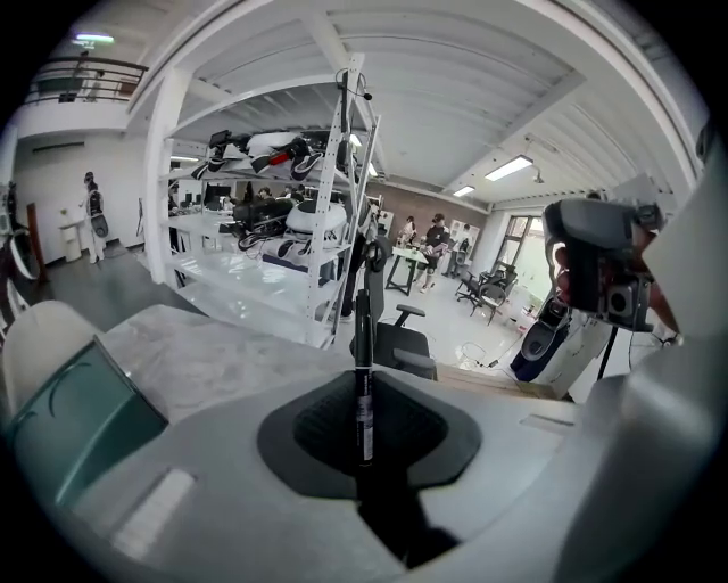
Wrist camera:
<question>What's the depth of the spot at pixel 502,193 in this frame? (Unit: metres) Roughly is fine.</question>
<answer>3.59 m from the camera.</answer>
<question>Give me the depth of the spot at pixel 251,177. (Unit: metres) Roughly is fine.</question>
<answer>It's roughly 1.15 m from the lens.</answer>
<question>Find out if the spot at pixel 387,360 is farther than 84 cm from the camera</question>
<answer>yes</answer>
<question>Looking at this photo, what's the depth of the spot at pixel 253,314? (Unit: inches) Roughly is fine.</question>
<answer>Somewhere near 49 in.</answer>
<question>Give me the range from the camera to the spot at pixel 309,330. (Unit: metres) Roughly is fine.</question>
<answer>Roughly 1.00 m from the viewpoint.</answer>
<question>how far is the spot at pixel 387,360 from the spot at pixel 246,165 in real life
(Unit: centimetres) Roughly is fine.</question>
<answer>roughly 142 cm</answer>
